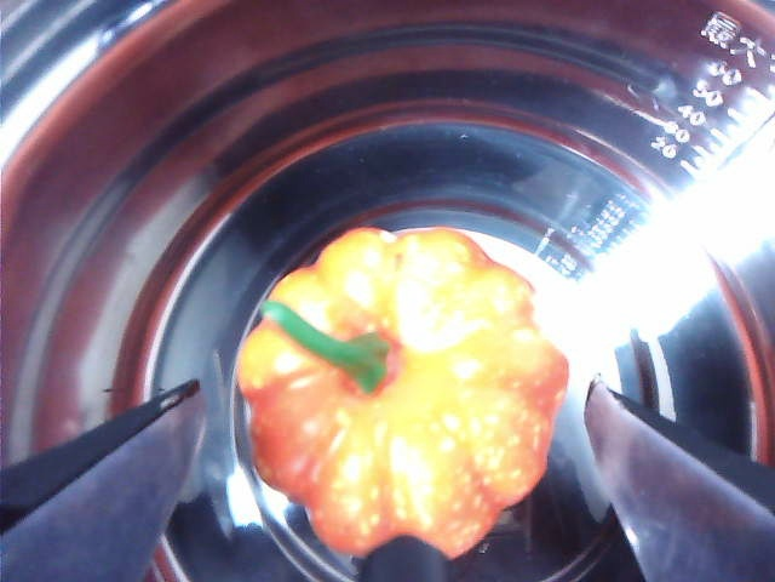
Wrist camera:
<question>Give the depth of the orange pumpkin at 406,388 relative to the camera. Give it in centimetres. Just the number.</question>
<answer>11.3</answer>
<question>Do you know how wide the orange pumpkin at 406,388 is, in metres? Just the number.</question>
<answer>0.068</answer>
